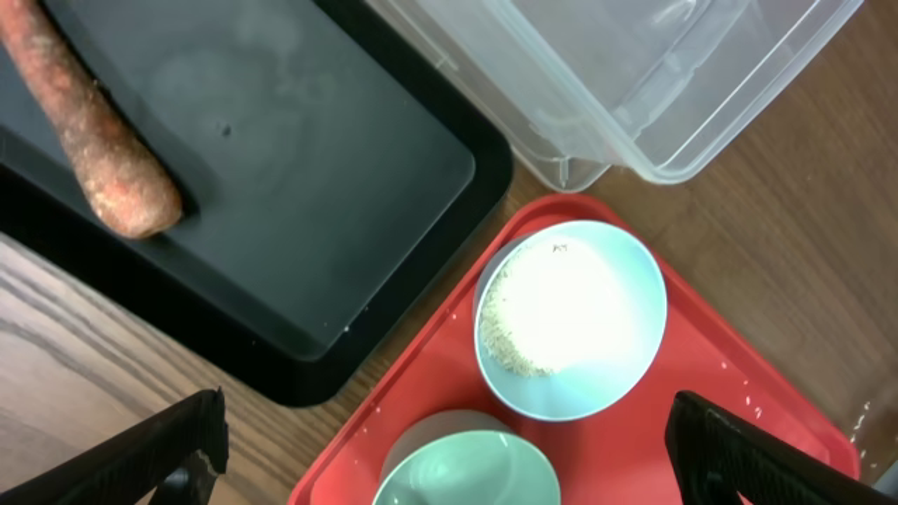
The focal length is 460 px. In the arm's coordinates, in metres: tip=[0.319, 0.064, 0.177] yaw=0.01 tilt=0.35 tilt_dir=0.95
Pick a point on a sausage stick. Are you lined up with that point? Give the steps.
Sausage stick: at (132, 195)
Going straight down, the gripper lands at: (383, 256)
Offset right in the image ~ -0.119 m
Offset up in the image ~ 0.038 m
Image right, in the arm's axes = (cos(yaw), sin(yaw)) = (cos(0.01), sin(0.01)) = (1.000, 0.010)
Image up, in the arm's axes = (-sin(yaw), cos(yaw)) = (-0.010, 1.000)
Move = offset right * image right + offset up * image up = -0.119 * (1.000, 0.010) + 0.038 * (-0.010, 1.000) = (-0.119, 0.037) m
Target = tip + move = (0.319, 0.064) + (-0.119, 0.037) = (0.200, 0.101) m
Distance to move = sqrt((-0.119)**2 + 0.037**2) = 0.125 m
Lined up (within 0.02 m)? 0.125 >= 0.02, so no
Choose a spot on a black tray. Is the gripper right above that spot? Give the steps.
Black tray: at (334, 159)
Going straight down, the gripper lands at: (383, 256)
Offset right in the image ~ -0.026 m
Offset up in the image ~ 0.057 m
Image right, in the arm's axes = (cos(yaw), sin(yaw)) = (cos(0.01), sin(0.01)) = (1.000, 0.010)
Image up, in the arm's axes = (-sin(yaw), cos(yaw)) = (-0.010, 1.000)
Move = offset right * image right + offset up * image up = -0.026 * (1.000, 0.010) + 0.057 * (-0.010, 1.000) = (-0.027, 0.057) m
Target = tip + move = (0.319, 0.064) + (-0.027, 0.057) = (0.292, 0.121) m
Distance to move = sqrt((-0.027)**2 + 0.057**2) = 0.063 m
Lined up (within 0.02 m)? 0.063 >= 0.02, so no
